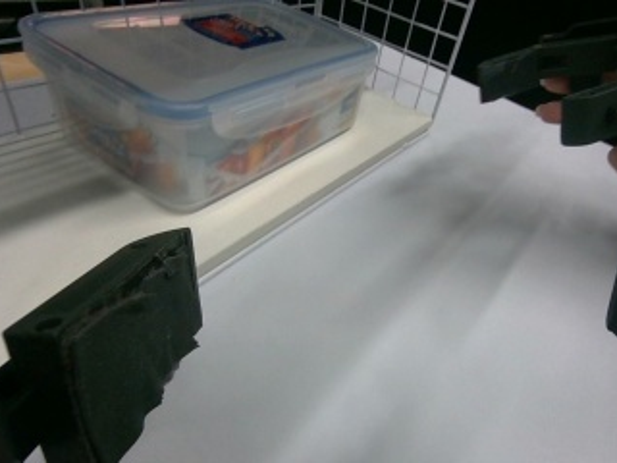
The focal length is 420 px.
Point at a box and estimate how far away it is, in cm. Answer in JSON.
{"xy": [203, 89], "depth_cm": 20.5}
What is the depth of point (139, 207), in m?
0.231
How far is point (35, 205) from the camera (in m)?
0.216
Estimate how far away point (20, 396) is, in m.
0.055
